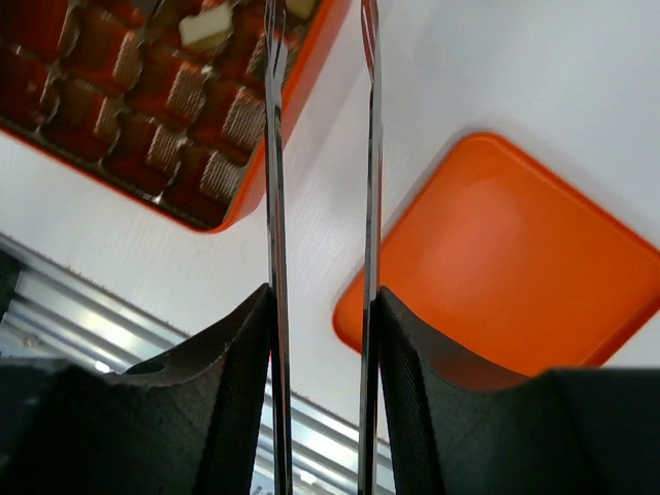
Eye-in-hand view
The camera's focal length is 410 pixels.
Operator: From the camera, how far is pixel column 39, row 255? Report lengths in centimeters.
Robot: About 32.9 centimeters from the camera.
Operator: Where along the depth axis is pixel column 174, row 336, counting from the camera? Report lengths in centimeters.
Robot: That's 33.6 centimeters.
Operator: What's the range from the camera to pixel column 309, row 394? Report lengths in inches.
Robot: 13.3 inches, roughly.
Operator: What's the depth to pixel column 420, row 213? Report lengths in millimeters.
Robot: 284 millimeters or so.
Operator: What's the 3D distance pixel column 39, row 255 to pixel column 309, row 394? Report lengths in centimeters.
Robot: 25.1 centimeters or so.
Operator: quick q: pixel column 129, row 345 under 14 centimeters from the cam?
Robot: no
